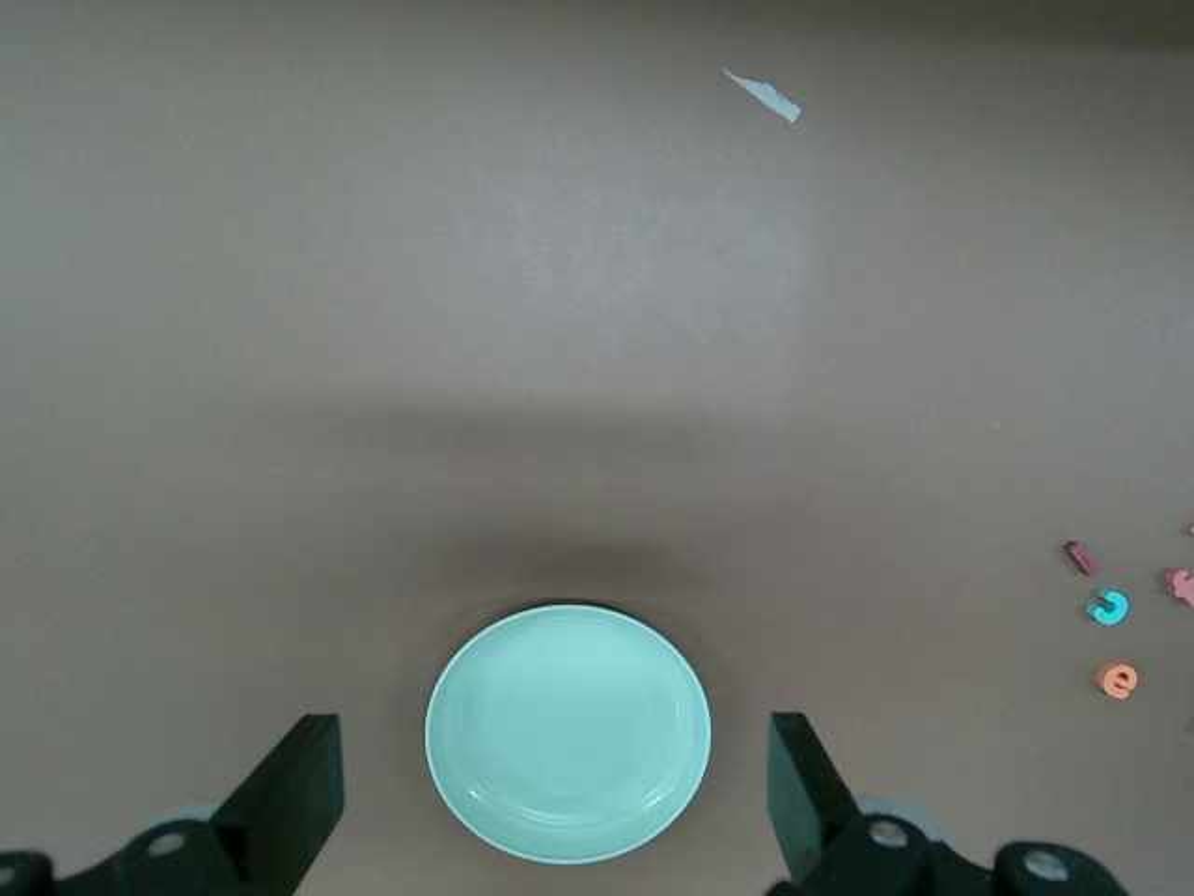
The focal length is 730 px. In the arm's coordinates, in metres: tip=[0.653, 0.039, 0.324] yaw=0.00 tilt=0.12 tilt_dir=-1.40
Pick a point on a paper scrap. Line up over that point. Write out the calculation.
Paper scrap: pixel (756, 88)
Where the gripper would land: (576, 447)
Gap right in the image ≈ 0.120 m
Gap up in the image ≈ 0.225 m
Image right, in the arm's axes = (cos(yaw), sin(yaw)) = (cos(0.00), sin(0.00)) = (1.000, 0.000)
Image up, in the arm's axes = (-sin(yaw), cos(yaw)) = (0.000, 1.000)
Move = gap right × image right + gap up × image up = 0.120 × (1.000, 0.000) + 0.225 × (0.000, 1.000) = (0.120, 0.225) m
Goal = tip + move = (0.653, 0.039) + (0.120, 0.225) = (0.773, 0.264) m
Distance to move = √(0.120² + 0.225²) = 0.255 m
Lined up before the move (within 0.02 m)? 0.255 ≥ 0.02, so no
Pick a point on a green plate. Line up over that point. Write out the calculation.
Green plate: pixel (569, 732)
Where the gripper would land: (576, 447)
Gap right in the image ≈ -0.011 m
Gap up in the image ≈ -0.207 m
Image right, in the arm's axes = (cos(yaw), sin(yaw)) = (cos(0.00), sin(0.00)) = (1.000, 0.000)
Image up, in the arm's axes = (-sin(yaw), cos(yaw)) = (0.000, 1.000)
Move = gap right × image right + gap up × image up = -0.011 × (1.000, 0.000) + (-0.207) × (0.000, 1.000) = (-0.011, -0.207) m
Goal = tip + move = (0.653, 0.039) + (-0.011, -0.207) = (0.642, -0.168) m
Distance to move = √((-0.011)² + (-0.207)²) = 0.207 m
Lined up before the move (within 0.02 m)? 0.207 ≥ 0.02, so no
